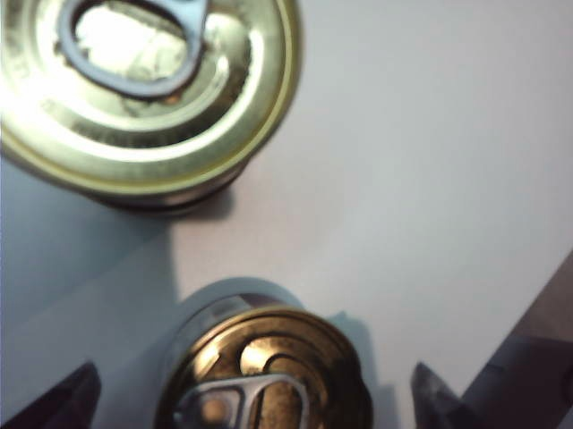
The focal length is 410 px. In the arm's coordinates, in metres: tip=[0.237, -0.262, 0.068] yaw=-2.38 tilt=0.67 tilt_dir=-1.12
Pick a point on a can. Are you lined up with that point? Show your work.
Can: pixel (140, 103)
Going straight down, the gripper lands at: (254, 377)
Error right in the picture: about -0.025 m
Error up in the picture: about 0.050 m
Picture right, in the arm's axes = (cos(yaw), sin(yaw)) = (cos(-2.38), sin(-2.38)) = (-0.724, -0.690)
Picture up, in the arm's axes = (-sin(yaw), cos(yaw)) = (0.690, -0.724)
Move = error right * picture right + error up * picture up = -0.025 * (-0.724, -0.690) + 0.050 * (0.690, -0.724) = (0.053, -0.019) m
New position = tip + move = (0.237, -0.262) + (0.053, -0.019) = (0.290, -0.281) m
Length of the move = sqrt(0.053^2 + (-0.019)^2) = 0.056 m
Lined up (within 0.02 m)? 0.056 >= 0.02, so no
